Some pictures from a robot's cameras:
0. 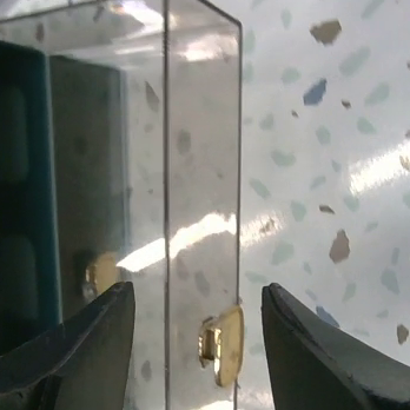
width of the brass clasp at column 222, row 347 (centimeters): 2
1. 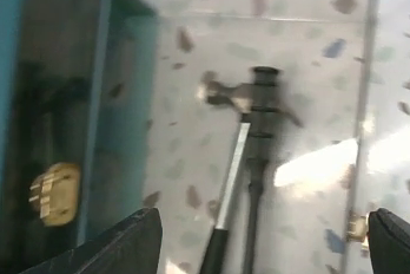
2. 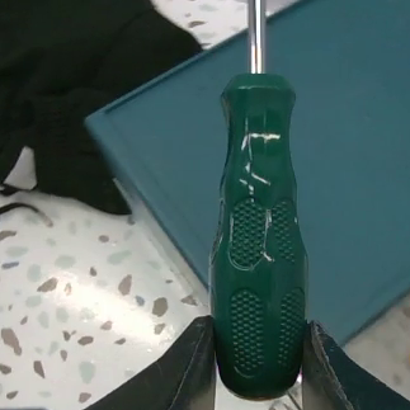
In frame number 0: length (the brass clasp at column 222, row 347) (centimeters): 3
